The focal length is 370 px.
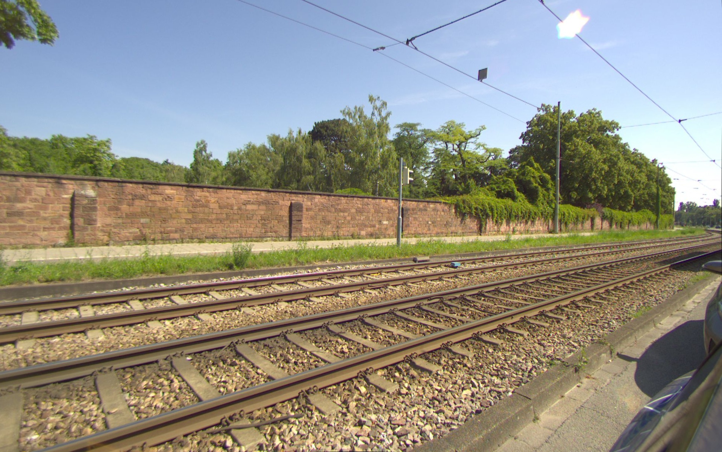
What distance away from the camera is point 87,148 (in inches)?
2383

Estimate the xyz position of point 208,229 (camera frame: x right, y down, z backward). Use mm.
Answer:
(-5414, 274, -13718)

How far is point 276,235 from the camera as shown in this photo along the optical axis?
15494mm

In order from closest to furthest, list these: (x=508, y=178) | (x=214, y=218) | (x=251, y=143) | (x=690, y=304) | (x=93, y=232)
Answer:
(x=690, y=304), (x=93, y=232), (x=214, y=218), (x=508, y=178), (x=251, y=143)

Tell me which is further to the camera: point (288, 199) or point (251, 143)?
point (251, 143)

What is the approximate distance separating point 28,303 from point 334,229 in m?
12.6

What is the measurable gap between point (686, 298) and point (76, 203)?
15157mm

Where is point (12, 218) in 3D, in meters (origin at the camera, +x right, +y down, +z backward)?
(-9.44, -0.09, -10.27)

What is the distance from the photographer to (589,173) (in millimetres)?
46526

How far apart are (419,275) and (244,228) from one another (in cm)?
829

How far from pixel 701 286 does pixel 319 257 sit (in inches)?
346

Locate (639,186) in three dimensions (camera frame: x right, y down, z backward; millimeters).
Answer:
(46067, -5470, -60780)

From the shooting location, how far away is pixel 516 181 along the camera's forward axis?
3314cm

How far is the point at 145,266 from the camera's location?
298 inches

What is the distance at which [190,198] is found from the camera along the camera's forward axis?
43.6 feet

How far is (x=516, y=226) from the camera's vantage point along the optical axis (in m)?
28.8

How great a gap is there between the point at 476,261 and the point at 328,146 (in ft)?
157

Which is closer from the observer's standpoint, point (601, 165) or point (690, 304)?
point (690, 304)

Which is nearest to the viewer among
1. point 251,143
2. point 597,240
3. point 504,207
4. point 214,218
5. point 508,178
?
point 214,218

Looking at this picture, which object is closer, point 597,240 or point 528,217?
point 597,240

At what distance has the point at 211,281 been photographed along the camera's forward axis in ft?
25.6

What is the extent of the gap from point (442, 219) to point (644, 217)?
187 ft

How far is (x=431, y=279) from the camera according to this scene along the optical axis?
9.19 meters
